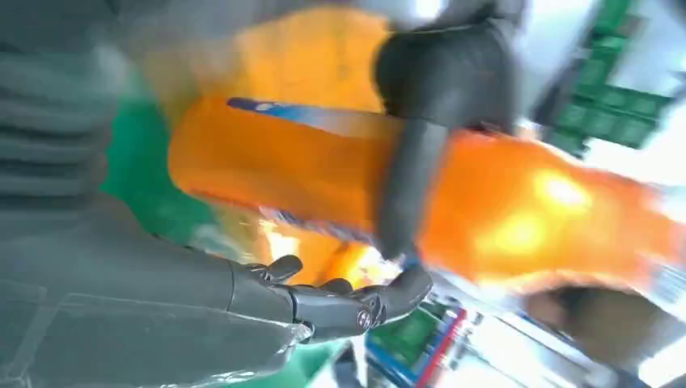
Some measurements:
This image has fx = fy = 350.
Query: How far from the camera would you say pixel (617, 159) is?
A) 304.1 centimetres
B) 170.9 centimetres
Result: A
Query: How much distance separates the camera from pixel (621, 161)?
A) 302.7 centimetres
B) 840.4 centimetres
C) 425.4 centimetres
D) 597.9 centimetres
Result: A
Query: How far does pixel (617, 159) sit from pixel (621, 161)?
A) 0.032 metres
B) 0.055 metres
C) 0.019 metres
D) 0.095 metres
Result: A
